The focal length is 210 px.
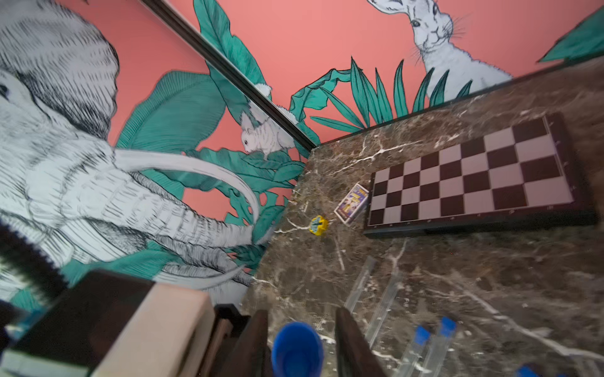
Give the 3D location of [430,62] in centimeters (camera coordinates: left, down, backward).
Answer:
(-27.3, -25.4, -43.7)

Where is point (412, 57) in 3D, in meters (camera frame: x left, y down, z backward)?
(-0.240, -0.269, -0.445)

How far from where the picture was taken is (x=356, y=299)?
0.392 metres

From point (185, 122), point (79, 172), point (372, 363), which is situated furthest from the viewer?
point (185, 122)

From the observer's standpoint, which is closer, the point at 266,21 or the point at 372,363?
the point at 372,363

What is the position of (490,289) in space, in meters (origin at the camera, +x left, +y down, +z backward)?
(-0.242, 0.113, -0.265)

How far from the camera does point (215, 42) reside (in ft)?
2.206

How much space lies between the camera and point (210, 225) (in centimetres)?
69.1

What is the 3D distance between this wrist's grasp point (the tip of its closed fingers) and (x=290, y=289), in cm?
48.5

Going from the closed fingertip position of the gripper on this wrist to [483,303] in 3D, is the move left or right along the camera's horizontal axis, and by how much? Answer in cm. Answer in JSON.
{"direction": "right", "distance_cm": 23.1}

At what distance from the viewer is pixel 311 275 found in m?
0.513

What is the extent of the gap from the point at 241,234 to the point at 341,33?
2.033ft

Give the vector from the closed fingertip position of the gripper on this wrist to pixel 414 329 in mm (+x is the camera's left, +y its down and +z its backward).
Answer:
(-165, 132, -208)

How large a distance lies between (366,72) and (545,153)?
1.219 ft

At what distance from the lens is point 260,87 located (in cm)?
74.8

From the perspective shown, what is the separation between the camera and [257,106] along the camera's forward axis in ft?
2.594

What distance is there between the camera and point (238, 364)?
0.062 m

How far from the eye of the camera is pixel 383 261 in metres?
0.392

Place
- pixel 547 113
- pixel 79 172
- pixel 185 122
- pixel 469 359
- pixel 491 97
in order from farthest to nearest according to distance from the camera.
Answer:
pixel 185 122 > pixel 79 172 > pixel 491 97 > pixel 547 113 > pixel 469 359

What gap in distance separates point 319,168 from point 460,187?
453mm

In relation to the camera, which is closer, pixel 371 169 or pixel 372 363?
pixel 372 363

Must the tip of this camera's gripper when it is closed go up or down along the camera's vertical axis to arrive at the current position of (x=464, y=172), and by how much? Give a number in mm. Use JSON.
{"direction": "up", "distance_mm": 82}

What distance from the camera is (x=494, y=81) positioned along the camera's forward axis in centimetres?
41.2

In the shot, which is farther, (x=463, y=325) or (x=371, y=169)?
(x=371, y=169)

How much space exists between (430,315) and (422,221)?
0.128 meters

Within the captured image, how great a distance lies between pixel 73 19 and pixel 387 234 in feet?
2.880

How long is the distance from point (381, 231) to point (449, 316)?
150mm
